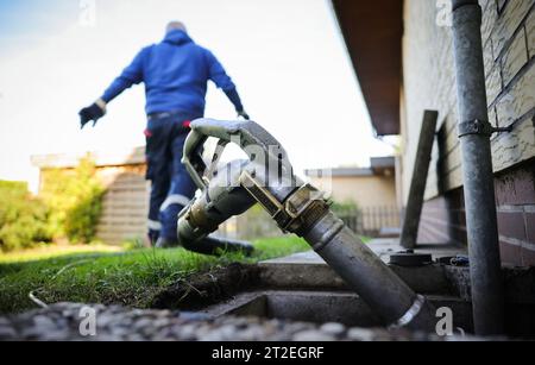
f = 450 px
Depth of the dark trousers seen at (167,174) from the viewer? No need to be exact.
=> 337 cm.
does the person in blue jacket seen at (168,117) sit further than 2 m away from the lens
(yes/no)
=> Yes.
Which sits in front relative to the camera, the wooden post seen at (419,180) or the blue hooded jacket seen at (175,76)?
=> The wooden post.
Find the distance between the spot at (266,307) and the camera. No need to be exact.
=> 192 cm.
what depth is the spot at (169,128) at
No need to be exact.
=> 324 cm.
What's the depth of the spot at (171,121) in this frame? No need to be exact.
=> 323 cm.
